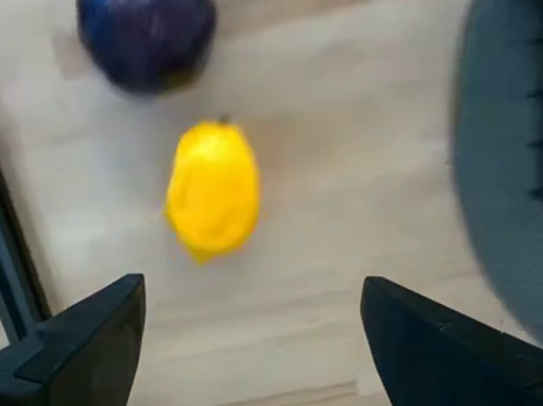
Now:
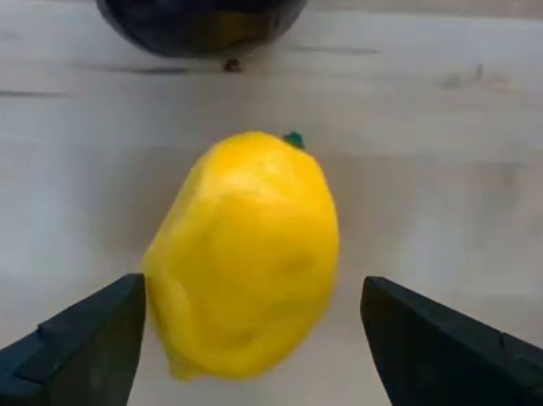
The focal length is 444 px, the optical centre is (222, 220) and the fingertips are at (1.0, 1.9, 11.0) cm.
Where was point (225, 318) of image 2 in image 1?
[212, 223]
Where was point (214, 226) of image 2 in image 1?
[191, 180]
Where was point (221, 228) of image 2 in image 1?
[195, 180]
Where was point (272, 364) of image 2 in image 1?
[245, 241]
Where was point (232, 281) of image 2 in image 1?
[209, 204]
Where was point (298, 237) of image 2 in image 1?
[232, 173]
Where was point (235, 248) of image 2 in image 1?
[201, 186]
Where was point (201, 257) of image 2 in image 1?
[187, 195]
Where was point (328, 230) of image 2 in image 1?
[248, 166]
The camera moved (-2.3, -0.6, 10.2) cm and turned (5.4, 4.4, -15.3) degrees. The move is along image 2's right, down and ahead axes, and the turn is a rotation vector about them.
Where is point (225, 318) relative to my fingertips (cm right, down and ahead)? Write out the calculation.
Same point in image 1: (212, 223)
Lens distortion: small
Without the rotation = (212, 223) rotated by (-5.4, -4.4, 15.3) degrees = (172, 257)
Disparity in y = 257 − 318 = -61 px
Pixels from centre = 257 − 220 = 37 px
Depth = (focal length × move down − pixels from centre × move ahead) / disparity = (444 × (-0.6) − 37 × 10.2) / (-61) = (-266.4 − 377.4) / (-61) = -643.8 / (-61) = 10.6 cm
Right of the camera = (x − centre x) × depth / focal length = (225 − 222) × 10.6 / 444 = 0.1 cm
Down from the camera = (y − centre y) × depth / focal length = (318 − 220) × 10.6 / 444 = 2.3 cm
From the fingertips = (right, down, depth) − fingertips = (0.1, 2.3, 10.6) − (1.0, 1.9, 11.0) = (-0.9, 0.4, -0.4) cm
Would closing now pinch that exact spot? yes
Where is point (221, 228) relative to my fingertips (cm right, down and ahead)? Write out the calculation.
Same point in image 1: (195, 180)
Lens distortion: small
Without the rotation = (195, 180) rotated by (-5.4, -4.4, 15.3) degrees = (167, 211)
Disparity in x = 167 − 221 = -54 px
Pixels from centre = 167 − 222 = -55 px
Depth = (focal length × move right − pixels from centre × move ahead) / disparity = (444 × (-2.3) − (-55) × 10.2) / (-54) = (-1021.2 − (-561)) / (-54) = -460.2 / (-54) = 8.5 cm
Right of the camera = (x − centre x) × depth / focal length = (221 − 222) × 8.5 / 444 = 0.0 cm
Down from the camera = (y − centre y) × depth / focal length = (228 − 220) × 8.5 / 444 = 0.2 cm
From the fingertips = (right, down, depth) − fingertips = (0.0, 0.2, 8.5) − (1.0, 1.9, 11.0) = (-1.0, -1.7, -2.5) cm
Would closing now pinch that exact spot? no
